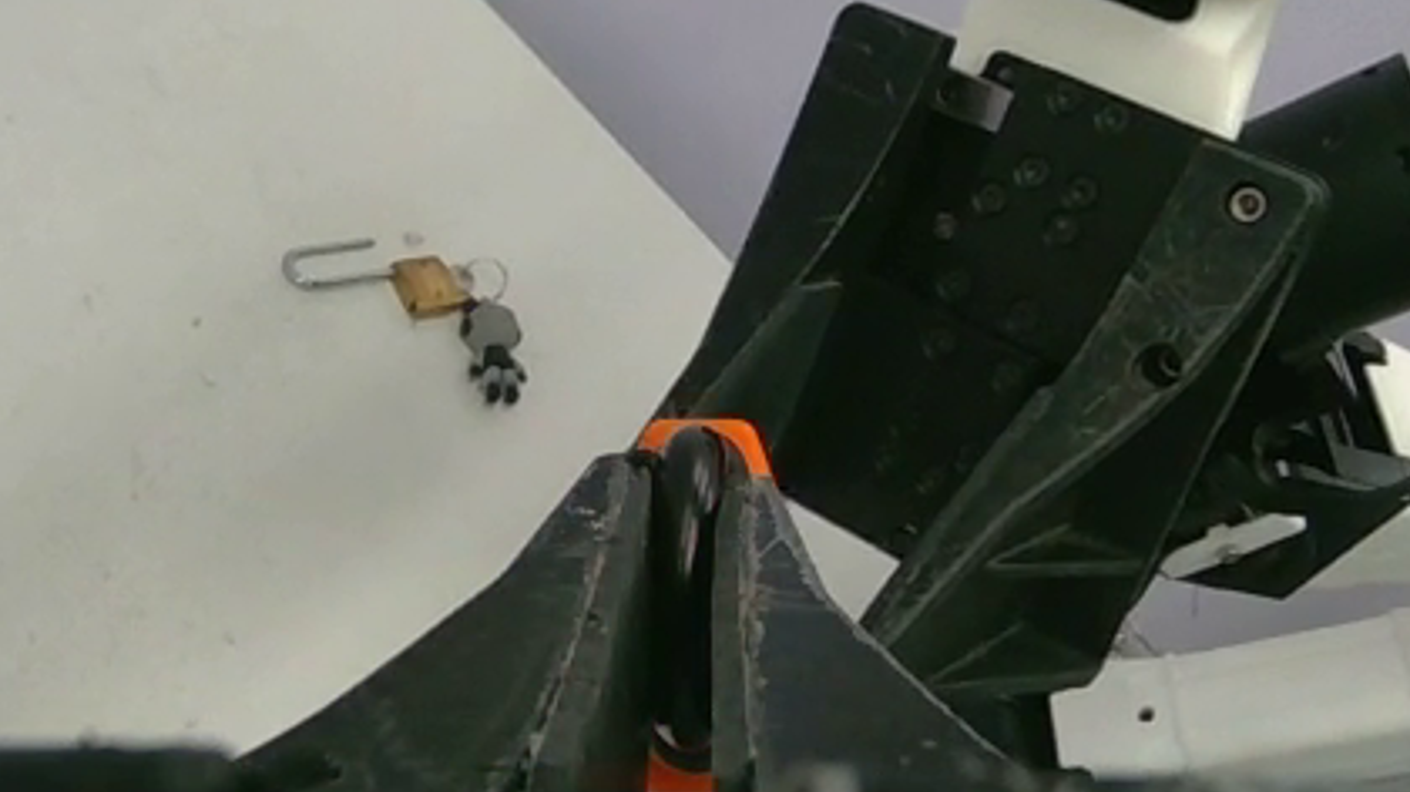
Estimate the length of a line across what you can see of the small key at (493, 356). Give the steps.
Actual span ≈ 5.6 cm
Opposite edges: (485, 298), (500, 405)
Span in the image = √((500 − 485)² + (405 − 298)²) = 108 px
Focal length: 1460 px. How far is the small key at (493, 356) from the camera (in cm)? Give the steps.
Depth = focal length × actual span / span in the image = 1460 × 5.6 / 108 = 75.7 cm
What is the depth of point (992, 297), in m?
0.27
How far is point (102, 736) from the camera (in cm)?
51.5
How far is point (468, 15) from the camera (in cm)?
85.7
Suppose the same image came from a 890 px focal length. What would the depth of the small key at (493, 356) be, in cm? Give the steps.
Depth = focal length × actual span / span in the image = 890 × 5.6 / 108 = 46.1 cm
